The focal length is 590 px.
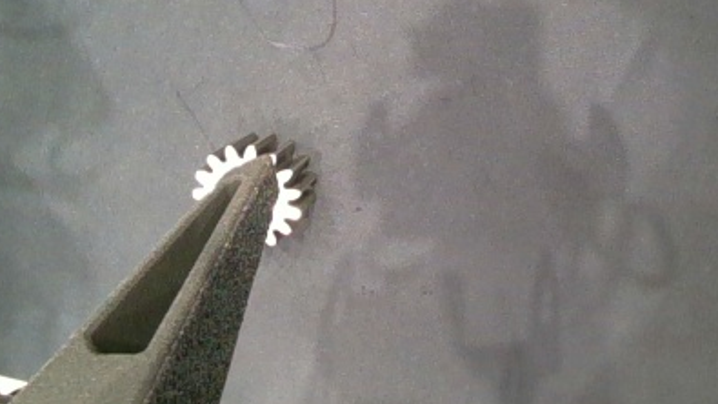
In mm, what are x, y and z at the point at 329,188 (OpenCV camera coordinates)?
(-14, -7, 306)

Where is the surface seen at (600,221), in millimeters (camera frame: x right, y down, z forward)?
(123, 10, 285)

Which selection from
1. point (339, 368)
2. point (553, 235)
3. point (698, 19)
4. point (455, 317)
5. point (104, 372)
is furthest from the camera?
point (339, 368)

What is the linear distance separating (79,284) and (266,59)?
0.550ft

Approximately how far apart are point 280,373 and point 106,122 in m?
0.16

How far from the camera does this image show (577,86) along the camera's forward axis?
0.879ft

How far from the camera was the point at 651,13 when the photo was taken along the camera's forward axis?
0.827 feet

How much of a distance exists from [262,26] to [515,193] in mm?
146

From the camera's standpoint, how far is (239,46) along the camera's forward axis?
0.960ft

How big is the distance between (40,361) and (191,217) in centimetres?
31.7

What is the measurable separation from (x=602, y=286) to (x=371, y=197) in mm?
130

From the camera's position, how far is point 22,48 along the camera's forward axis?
31.3 cm

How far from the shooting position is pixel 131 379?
78 millimetres

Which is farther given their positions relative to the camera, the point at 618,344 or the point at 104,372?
the point at 618,344

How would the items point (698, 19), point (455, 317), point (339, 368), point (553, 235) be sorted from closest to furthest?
point (698, 19) → point (553, 235) → point (455, 317) → point (339, 368)

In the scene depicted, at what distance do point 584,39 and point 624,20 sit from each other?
20mm

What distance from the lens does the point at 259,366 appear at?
347 millimetres

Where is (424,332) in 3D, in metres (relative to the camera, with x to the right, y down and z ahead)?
(0.037, 0.071, 0.321)

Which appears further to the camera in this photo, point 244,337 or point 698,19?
point 244,337

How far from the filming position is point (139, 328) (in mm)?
89

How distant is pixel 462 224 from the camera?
299 mm

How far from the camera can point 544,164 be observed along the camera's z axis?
0.28 metres

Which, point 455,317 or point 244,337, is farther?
point 244,337
